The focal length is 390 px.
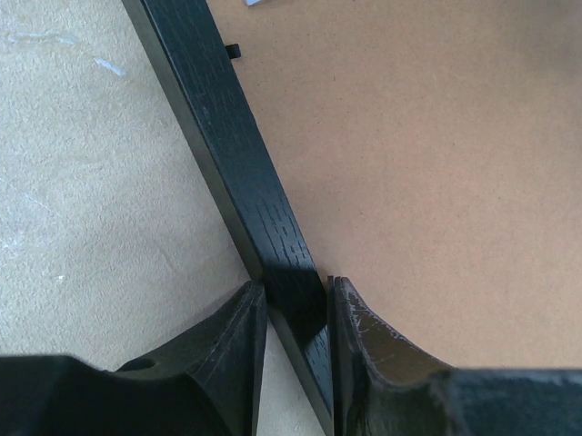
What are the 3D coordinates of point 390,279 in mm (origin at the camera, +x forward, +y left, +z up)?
(169, -44, -27)

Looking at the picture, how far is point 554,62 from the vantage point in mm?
202

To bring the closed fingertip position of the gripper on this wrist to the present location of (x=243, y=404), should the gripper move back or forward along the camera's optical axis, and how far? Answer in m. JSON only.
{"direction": "back", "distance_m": 0.057}

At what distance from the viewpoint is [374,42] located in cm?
15.7

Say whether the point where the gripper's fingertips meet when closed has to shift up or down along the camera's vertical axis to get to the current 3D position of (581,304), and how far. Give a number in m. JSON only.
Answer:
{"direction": "down", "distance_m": 0.028}

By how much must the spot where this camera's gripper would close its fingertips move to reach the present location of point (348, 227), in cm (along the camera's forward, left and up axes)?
(1.1, -2.1, 2.3)

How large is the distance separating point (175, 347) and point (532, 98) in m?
0.211

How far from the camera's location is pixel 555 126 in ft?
0.677

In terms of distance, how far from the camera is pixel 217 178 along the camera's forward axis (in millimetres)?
130

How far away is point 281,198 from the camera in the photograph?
0.134 metres

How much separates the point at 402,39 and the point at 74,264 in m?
0.153

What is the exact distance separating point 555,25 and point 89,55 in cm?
22.6

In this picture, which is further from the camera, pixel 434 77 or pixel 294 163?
pixel 434 77

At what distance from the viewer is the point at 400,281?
0.172 m

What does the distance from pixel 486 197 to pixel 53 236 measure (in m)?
0.185

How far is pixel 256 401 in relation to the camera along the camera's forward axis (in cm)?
11.2

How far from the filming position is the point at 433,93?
172 mm

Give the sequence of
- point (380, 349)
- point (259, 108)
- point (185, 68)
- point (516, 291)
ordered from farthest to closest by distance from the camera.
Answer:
1. point (516, 291)
2. point (259, 108)
3. point (185, 68)
4. point (380, 349)

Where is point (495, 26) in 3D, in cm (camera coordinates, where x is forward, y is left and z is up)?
(18.3, -10.0, 9.4)

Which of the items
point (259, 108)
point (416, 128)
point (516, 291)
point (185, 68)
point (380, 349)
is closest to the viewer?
point (380, 349)

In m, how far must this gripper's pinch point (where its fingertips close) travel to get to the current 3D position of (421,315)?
0.068

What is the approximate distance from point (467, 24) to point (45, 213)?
0.623ft

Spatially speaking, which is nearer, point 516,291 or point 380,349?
point 380,349

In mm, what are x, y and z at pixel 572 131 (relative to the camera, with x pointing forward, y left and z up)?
(213, -163, 50)

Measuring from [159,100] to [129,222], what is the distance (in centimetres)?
4.4

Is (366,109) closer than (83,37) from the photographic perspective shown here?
No

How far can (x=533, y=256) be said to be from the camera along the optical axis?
0.679ft
